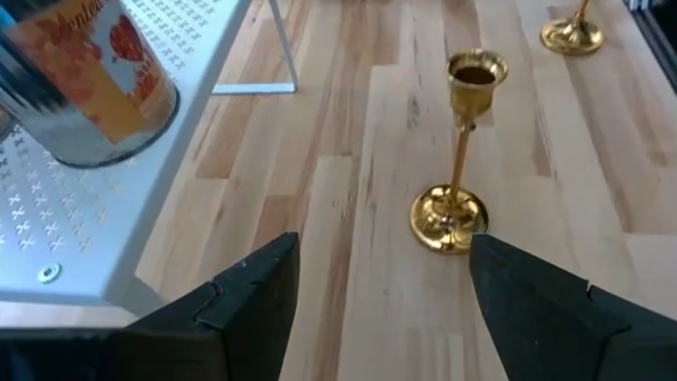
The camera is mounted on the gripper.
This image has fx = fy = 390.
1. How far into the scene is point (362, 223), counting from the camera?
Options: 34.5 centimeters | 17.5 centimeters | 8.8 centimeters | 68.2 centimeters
34.5 centimeters
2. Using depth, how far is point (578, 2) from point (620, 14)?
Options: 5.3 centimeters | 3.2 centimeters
5.3 centimeters
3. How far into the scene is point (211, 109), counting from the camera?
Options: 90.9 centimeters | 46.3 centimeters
46.3 centimeters
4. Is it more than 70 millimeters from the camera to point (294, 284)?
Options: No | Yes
Yes
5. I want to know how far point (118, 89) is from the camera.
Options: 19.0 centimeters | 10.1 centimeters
19.0 centimeters
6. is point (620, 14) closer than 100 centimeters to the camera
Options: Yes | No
Yes
